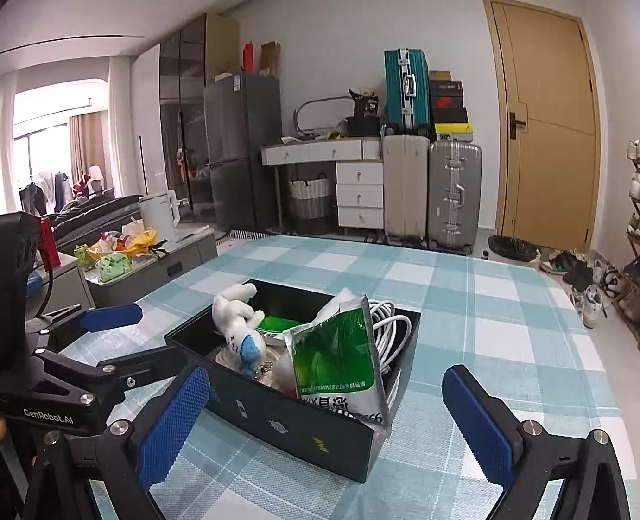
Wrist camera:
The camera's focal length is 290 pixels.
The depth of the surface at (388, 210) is 1.90 m.
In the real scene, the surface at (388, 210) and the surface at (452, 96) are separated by 0.95 m, point to point.
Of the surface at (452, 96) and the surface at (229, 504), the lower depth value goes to the surface at (229, 504).
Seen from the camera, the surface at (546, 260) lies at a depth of 1.52 m.
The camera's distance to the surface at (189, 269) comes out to 1.08 m.
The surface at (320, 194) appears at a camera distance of 2.12 m.
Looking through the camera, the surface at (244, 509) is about 0.13 m away.
